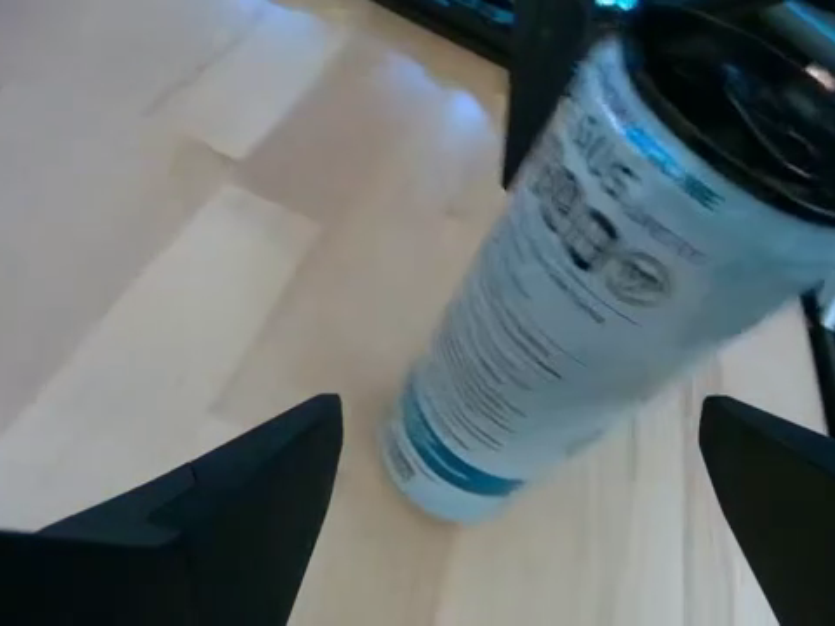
Is the fingertip distance to the can at (689, 211) shorter than 30 mm? Yes or no?
No
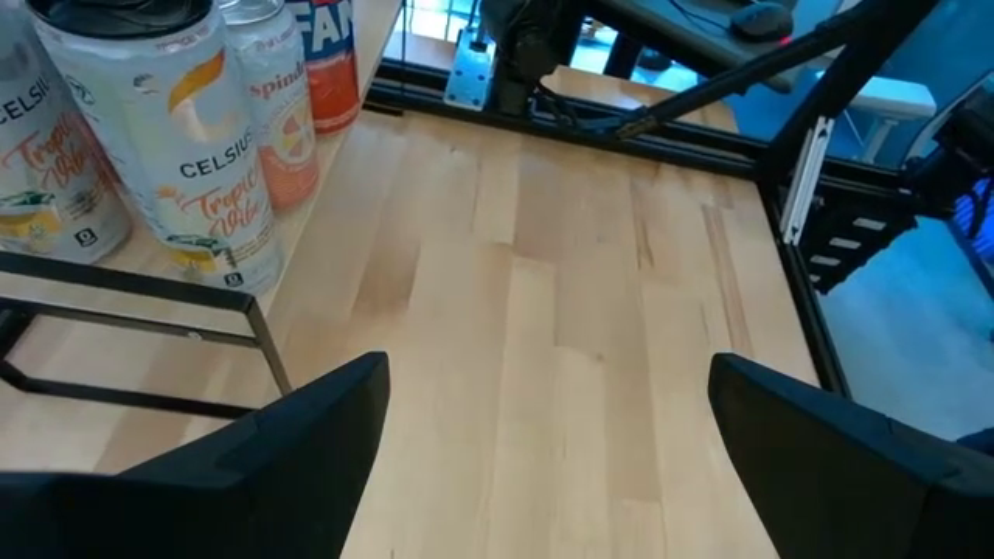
Is the fingertip distance to the silver can at (64, 215) shorter than 140 mm? Yes or no?
No
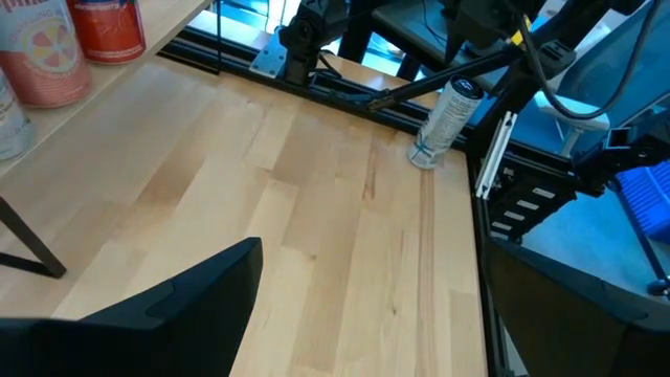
Is the fingertip distance to the silver can at (17, 130) shorter than 600 mm? Yes or no?
Yes
